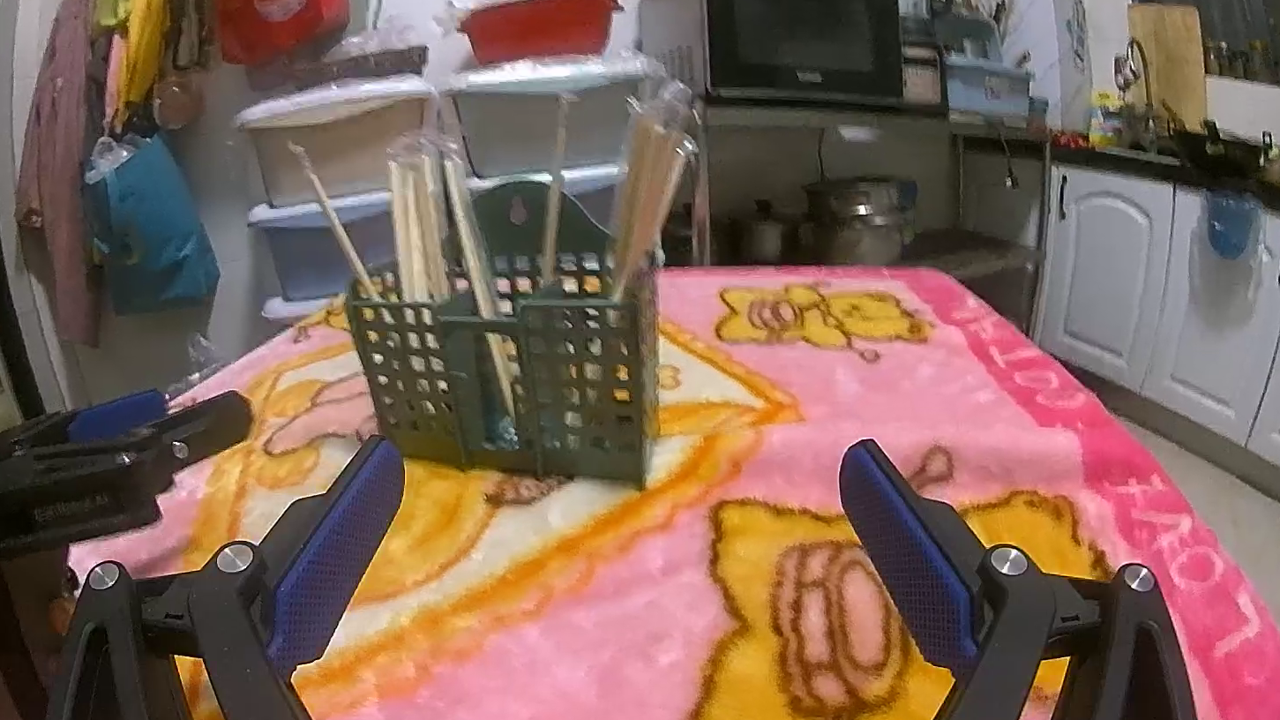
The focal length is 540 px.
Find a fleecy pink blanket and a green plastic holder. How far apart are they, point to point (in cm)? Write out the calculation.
Fleecy pink blanket: at (682, 669), depth ≈ 16.8 cm
Green plastic holder: at (584, 354), depth ≈ 27.1 cm
Gap across the image ≈ 11.9 cm
Depth gap = 27.1 − 16.8 = 10.3 cm
Total distance = √(gap across the image² + depth gap²) = √(11.9² + 10.3²) = 15.7 cm
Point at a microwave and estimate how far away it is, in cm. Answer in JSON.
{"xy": [737, 27], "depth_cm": 83.9}
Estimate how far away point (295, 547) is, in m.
0.069
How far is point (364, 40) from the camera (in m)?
0.770
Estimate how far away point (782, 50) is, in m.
0.852
